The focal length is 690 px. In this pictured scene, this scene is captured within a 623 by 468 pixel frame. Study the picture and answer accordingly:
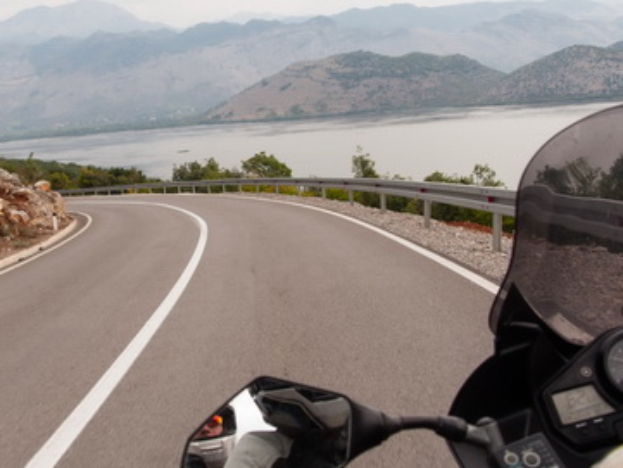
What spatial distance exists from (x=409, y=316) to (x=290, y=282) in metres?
2.62

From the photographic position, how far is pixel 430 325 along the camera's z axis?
676 cm

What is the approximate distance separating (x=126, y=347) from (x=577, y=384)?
17.7 feet

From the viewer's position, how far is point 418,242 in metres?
12.6

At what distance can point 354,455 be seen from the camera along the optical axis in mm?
1709

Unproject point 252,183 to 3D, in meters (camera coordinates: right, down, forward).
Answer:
(-3.06, -2.58, 35.62)

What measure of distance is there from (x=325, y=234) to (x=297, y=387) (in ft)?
42.2

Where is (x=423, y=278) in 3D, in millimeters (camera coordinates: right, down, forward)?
(1415, 574, 9101)

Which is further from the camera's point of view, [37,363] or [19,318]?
[19,318]

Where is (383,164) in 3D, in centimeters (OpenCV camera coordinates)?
(522, -507, 5170)

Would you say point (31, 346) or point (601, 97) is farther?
point (601, 97)

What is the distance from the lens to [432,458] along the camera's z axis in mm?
3874

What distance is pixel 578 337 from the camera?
7.04 feet

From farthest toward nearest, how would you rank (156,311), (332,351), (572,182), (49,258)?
(49,258)
(156,311)
(332,351)
(572,182)

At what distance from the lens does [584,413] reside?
1860mm

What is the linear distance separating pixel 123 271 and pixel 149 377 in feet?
21.3

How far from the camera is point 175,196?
39.5 metres

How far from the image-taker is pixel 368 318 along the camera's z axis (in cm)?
716

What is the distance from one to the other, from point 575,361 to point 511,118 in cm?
5833

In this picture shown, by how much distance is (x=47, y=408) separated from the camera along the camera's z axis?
5.02 meters

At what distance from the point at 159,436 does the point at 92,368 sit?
1864 millimetres

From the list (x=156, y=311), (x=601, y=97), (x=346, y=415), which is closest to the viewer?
(x=346, y=415)

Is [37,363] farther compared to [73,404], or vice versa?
[37,363]
